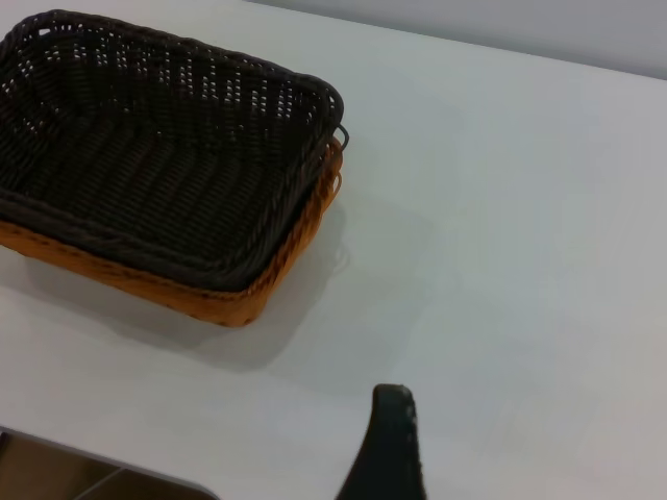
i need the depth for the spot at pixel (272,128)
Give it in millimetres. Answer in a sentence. By my estimate, the spot at pixel (272,128) is 592 mm from the camera.
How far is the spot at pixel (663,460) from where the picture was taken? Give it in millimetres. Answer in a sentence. The spot at pixel (663,460) has a depth from the camera of 478 mm.
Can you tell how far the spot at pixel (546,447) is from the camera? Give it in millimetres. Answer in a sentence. In camera coordinates, the spot at pixel (546,447) has a depth of 483 mm.
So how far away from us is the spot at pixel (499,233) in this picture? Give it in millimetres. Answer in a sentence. Along the camera's viewing axis, the spot at pixel (499,233) is 595 mm out.
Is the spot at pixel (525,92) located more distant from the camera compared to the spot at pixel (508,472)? Yes
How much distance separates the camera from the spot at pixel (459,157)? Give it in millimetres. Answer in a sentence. From the lens, the spot at pixel (459,157) is about 648 mm away.
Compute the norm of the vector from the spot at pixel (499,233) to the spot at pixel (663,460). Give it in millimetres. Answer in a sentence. The straight-line distance between the spot at pixel (499,233) and the spot at pixel (663,460) is 229 mm.
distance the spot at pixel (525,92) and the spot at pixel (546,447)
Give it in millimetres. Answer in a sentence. The real-world distance between the spot at pixel (525,92) and the spot at pixel (546,447) is approximately 397 mm.
